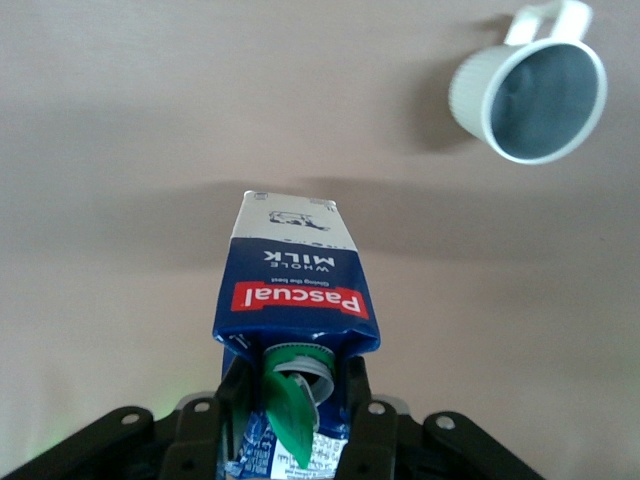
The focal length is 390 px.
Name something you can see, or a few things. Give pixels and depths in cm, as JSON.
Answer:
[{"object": "green cap", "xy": [292, 401], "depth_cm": 13.2}, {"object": "cup", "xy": [529, 90], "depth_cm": 34.2}]

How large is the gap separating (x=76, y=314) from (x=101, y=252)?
10.2cm

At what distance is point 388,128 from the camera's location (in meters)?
0.372

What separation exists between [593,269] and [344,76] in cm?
35.0

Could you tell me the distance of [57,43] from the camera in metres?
0.341

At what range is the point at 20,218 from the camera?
417 millimetres

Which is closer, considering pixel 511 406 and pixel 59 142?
pixel 59 142

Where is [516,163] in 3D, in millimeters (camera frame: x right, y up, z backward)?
(193, 81, -385)

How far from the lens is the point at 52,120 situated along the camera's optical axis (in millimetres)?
370

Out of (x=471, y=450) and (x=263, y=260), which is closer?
(x=471, y=450)

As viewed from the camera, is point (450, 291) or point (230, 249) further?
point (450, 291)

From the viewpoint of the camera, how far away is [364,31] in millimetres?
335

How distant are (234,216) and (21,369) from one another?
0.382 meters

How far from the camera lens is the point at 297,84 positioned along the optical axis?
355mm

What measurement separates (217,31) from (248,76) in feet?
0.144

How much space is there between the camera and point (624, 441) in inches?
21.94

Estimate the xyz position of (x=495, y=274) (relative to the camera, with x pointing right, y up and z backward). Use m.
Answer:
(0.197, -0.035, -0.442)

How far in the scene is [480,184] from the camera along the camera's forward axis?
394 mm
